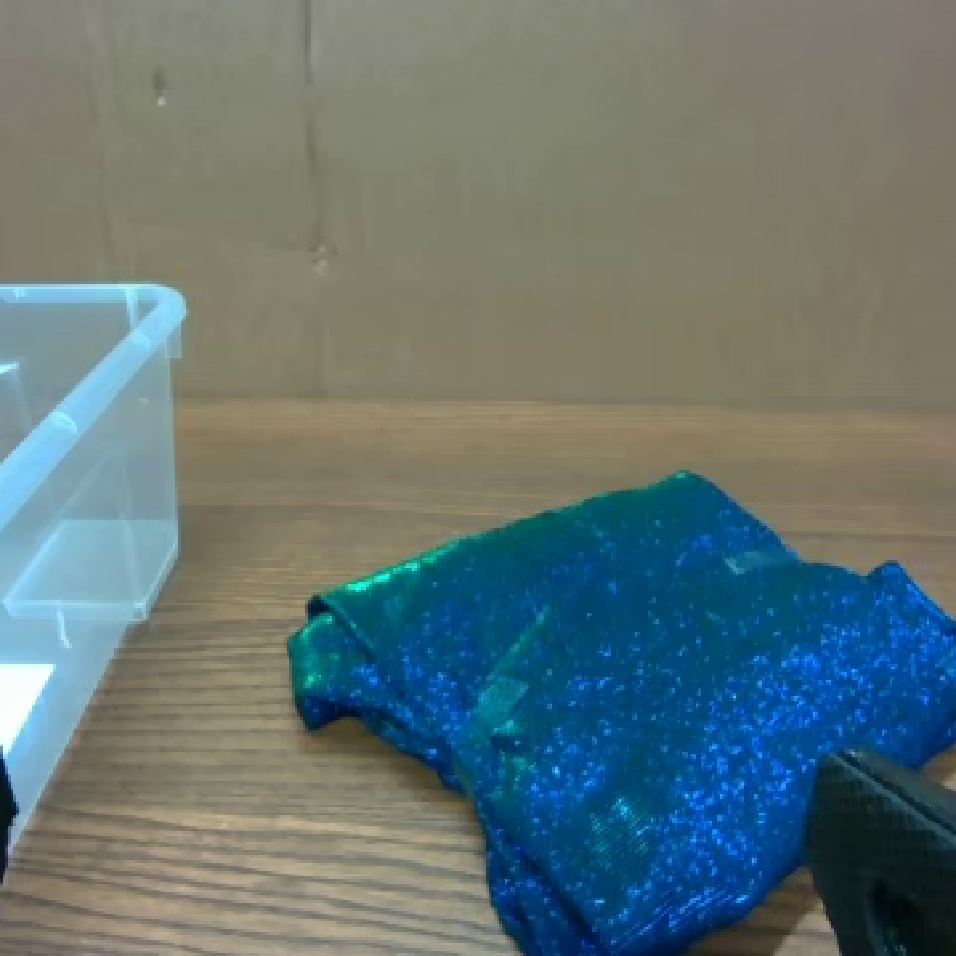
Q1. my fingertips and the blue cloth near (x=617, y=665), less than 40 cm apart? Format: JSON
A1. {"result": true}

